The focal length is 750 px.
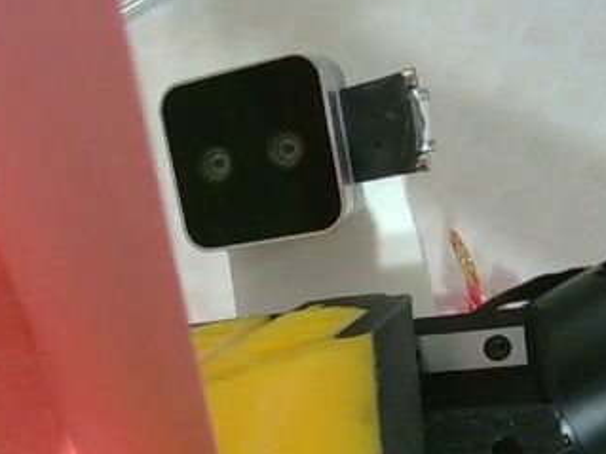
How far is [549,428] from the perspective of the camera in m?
0.154

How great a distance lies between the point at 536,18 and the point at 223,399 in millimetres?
671

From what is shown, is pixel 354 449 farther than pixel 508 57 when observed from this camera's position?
No

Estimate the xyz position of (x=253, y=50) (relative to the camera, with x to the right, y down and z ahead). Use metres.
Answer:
(-0.051, -0.172, 0.755)

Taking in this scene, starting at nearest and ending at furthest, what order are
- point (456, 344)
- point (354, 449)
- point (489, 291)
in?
point (354, 449)
point (456, 344)
point (489, 291)

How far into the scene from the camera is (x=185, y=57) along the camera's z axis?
76.9cm

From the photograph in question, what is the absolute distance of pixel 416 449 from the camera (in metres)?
0.133

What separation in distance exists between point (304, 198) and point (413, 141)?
0.029m

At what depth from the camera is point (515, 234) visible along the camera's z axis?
0.684 m

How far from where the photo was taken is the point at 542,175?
27.03 inches

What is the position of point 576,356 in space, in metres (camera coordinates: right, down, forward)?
(0.079, 0.038, 0.223)

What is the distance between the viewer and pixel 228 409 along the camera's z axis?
104 millimetres

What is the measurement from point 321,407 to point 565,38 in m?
0.659

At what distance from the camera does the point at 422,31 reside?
725mm

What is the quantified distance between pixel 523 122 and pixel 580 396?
507 millimetres

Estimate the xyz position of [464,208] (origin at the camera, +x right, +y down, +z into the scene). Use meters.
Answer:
(0.143, -0.015, 0.696)

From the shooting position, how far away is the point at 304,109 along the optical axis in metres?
0.178

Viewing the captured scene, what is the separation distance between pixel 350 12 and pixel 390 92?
583 millimetres

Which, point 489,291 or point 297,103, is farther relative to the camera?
point 489,291

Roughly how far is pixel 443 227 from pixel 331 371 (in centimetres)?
60.0

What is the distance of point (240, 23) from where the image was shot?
2.496ft

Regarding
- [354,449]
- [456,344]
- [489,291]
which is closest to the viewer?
[354,449]
